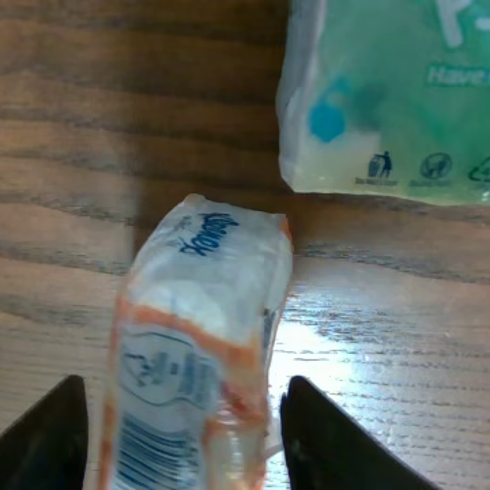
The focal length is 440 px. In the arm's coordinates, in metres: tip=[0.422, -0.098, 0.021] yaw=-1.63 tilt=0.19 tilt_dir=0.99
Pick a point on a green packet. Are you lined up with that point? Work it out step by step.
Green packet: pixel (444, 95)
Where the gripper would land: (176, 402)
Offset right in the picture ≈ 0.040 m
Offset up in the picture ≈ 0.063 m
Picture right, in the arm's axes = (cos(yaw), sin(yaw)) = (cos(-1.63), sin(-1.63)) = (-0.059, -0.998)
Picture up, in the arm's axes = (-sin(yaw), cos(yaw)) = (0.998, -0.059)
Move = offset right × picture right + offset up × picture up = 0.040 × (-0.059, -0.998) + 0.063 × (0.998, -0.059) = (0.061, -0.044) m
Goal = tip + move = (0.422, -0.098) + (0.061, -0.044) = (0.483, -0.142) m
Distance to move = √(0.061² + (-0.044)²) = 0.075 m
Lined up (within 0.02 m)? 0.075 ≥ 0.02, so no
